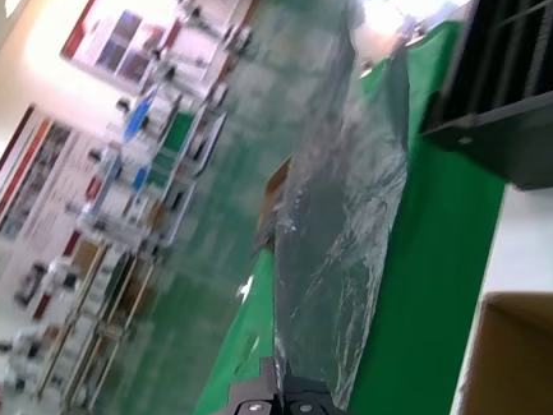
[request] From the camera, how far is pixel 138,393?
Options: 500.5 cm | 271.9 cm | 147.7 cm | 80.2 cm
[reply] 500.5 cm
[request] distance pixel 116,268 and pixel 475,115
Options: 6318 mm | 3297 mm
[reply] 6318 mm
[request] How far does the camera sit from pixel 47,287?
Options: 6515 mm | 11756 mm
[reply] 6515 mm
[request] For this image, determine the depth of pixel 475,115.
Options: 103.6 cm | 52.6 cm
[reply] 52.6 cm
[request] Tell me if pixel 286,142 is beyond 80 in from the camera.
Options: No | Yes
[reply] Yes
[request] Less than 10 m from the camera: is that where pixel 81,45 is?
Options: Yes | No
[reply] Yes
